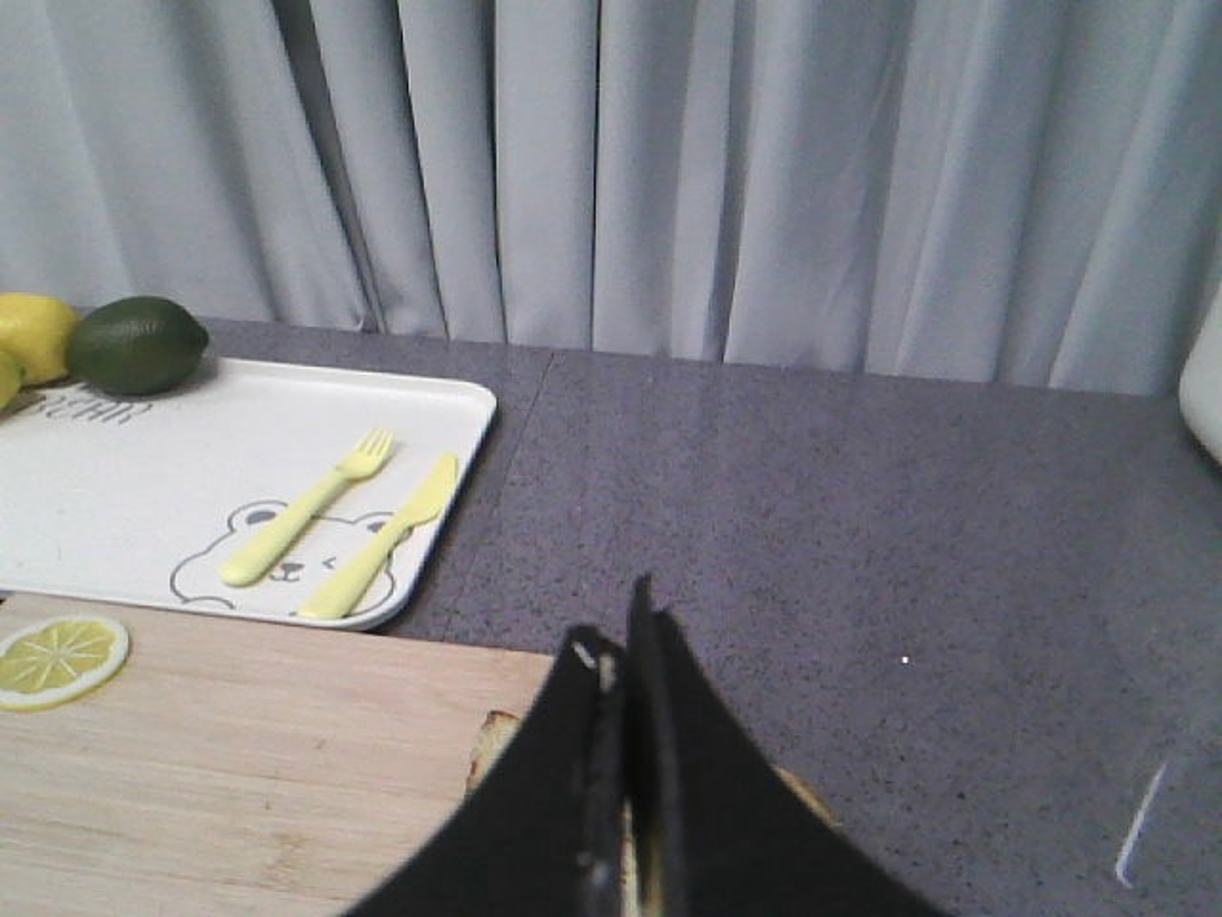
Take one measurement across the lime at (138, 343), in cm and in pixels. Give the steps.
True size ≈ 6.6 cm
Opposite edges: (138, 297), (138, 394)
Size in pixels = 394 − 297 = 97 px
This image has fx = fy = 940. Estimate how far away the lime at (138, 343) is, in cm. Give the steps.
Distance = focal length × true size / size in pixels = 940 × 6.6 / 97 = 64.0 cm
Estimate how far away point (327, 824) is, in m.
0.36
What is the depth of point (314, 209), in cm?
72.3
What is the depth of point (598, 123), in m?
0.67
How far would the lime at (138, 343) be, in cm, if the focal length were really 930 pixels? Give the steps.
Distance = focal length × true size / size in pixels = 930 × 6.6 / 97 = 63.3 cm
